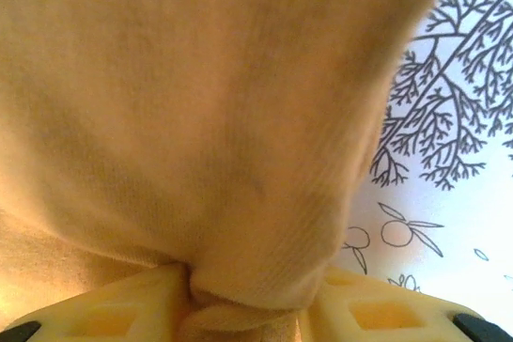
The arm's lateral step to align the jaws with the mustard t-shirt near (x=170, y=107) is 0.6in left.
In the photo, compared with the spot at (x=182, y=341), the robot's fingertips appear higher.
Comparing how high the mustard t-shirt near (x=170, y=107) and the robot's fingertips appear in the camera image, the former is higher.
